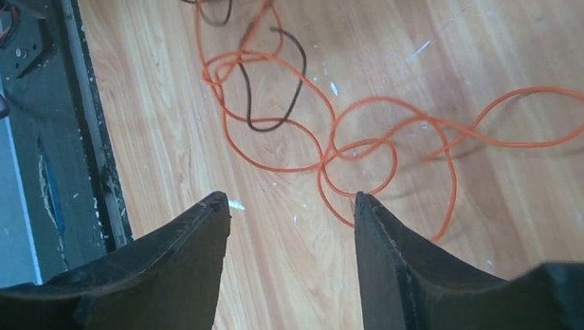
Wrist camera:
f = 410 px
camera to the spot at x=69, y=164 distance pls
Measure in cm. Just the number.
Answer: 37.9
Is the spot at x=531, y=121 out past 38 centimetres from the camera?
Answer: No
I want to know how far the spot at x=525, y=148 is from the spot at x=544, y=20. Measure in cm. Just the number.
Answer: 5.4
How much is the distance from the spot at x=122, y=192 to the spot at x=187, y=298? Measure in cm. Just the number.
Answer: 26.7
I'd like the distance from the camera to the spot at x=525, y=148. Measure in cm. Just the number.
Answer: 17.0
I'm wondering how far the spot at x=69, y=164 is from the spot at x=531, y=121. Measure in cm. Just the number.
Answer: 37.2
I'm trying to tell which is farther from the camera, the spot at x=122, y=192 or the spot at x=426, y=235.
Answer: spot at x=122, y=192
